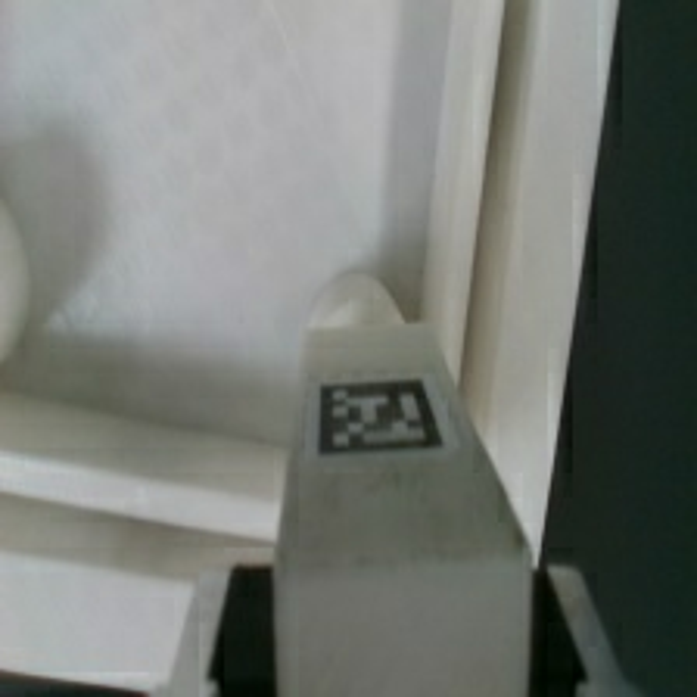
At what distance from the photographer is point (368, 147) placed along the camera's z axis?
148 mm

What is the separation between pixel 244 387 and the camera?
154 mm

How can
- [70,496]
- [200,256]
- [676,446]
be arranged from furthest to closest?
[676,446], [200,256], [70,496]

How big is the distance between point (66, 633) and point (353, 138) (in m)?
0.110

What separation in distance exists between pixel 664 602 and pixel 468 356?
4.17 inches

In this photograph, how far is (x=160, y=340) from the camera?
150 millimetres

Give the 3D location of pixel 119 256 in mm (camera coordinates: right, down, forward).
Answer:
(-69, -14, 146)

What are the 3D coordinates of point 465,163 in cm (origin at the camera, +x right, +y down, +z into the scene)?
(3.2, -2.9, 14.1)

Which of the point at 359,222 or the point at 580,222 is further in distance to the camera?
the point at 359,222

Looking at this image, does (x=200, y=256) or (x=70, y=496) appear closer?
(x=70, y=496)

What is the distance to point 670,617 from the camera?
0.589ft

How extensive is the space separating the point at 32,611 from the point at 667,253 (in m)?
0.198

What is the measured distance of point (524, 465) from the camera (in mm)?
137

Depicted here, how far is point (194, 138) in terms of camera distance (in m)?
0.144

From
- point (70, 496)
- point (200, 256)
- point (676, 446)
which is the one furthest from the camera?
point (676, 446)

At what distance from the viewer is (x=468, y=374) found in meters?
0.134

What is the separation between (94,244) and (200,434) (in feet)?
0.144

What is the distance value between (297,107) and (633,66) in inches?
4.10

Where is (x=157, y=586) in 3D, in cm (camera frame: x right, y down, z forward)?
(-5.2, 3.6, 13.1)

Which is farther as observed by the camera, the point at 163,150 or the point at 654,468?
the point at 654,468

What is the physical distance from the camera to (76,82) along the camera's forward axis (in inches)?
5.49

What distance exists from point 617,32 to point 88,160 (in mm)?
159

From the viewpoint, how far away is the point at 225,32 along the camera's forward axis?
0.141m
